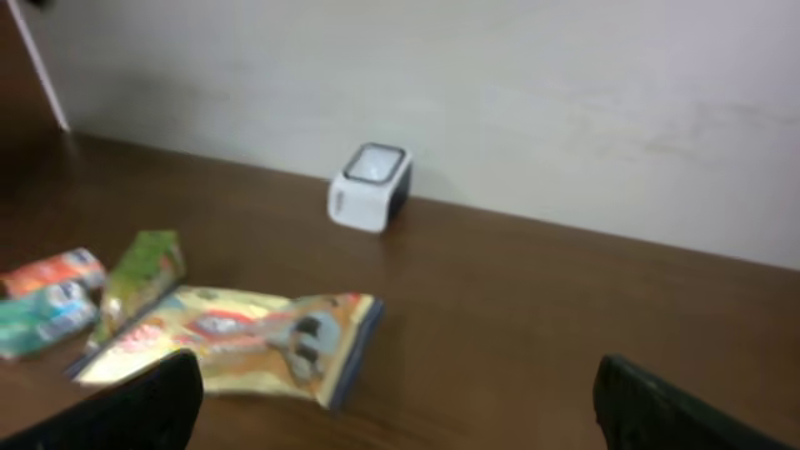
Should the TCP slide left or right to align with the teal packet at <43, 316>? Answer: left
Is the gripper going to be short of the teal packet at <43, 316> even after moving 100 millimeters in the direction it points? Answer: yep
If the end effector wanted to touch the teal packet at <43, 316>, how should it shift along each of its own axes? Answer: 327 millimeters to the left; 160 millimeters down; 226 millimeters forward
